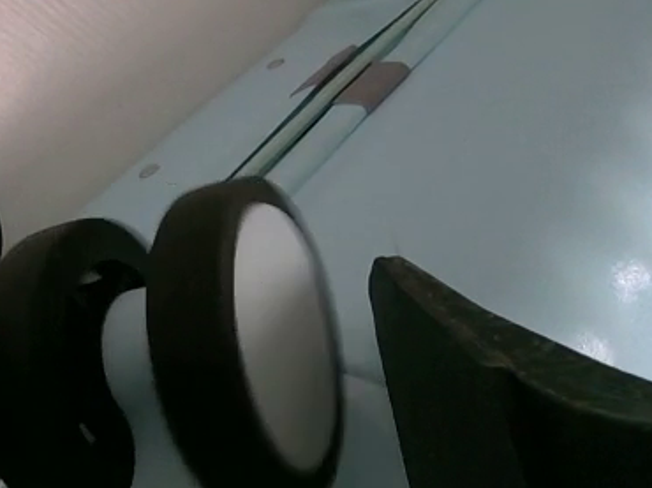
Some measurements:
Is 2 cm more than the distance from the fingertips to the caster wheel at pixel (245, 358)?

no

